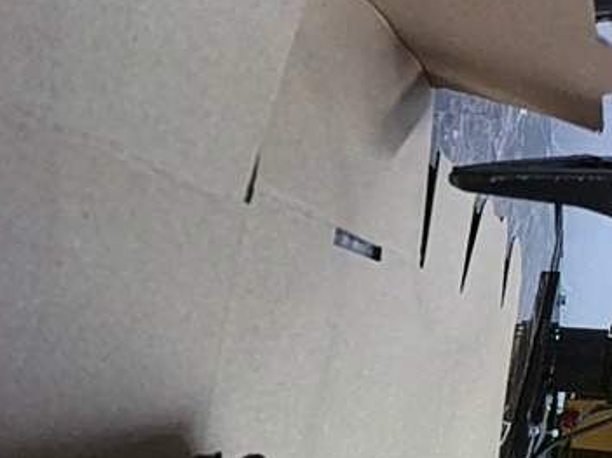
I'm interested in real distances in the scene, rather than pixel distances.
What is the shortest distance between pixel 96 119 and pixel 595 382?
535mm

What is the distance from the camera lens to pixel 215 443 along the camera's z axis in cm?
10.1

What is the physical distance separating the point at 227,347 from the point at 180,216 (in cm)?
2.6

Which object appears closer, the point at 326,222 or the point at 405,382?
the point at 326,222

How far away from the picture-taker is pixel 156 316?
0.281 feet

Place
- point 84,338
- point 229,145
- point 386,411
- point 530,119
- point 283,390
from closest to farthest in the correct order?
point 84,338 < point 229,145 < point 283,390 < point 386,411 < point 530,119

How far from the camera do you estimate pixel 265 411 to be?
11.4cm

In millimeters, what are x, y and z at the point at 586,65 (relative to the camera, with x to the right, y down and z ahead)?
(69, -37, 130)

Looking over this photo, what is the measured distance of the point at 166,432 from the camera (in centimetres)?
9.0

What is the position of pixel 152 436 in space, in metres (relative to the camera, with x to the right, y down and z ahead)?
(-0.023, 0.032, 0.087)

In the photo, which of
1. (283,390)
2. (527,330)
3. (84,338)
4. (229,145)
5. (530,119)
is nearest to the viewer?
(84,338)

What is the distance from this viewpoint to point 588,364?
499mm

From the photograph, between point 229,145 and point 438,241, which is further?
point 438,241

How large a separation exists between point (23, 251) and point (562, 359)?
1.751 feet

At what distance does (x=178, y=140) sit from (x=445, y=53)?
10.1 cm

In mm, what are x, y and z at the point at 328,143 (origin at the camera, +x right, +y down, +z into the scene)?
(5, -18, 128)

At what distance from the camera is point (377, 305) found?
0.160 metres

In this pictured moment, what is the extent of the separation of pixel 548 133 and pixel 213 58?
0.519 m

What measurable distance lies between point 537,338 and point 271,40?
0.482 meters

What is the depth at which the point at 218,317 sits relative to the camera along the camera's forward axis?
3.90 inches

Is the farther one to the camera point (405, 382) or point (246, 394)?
point (405, 382)

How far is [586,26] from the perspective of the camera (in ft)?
0.373

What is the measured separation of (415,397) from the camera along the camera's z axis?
0.200 m
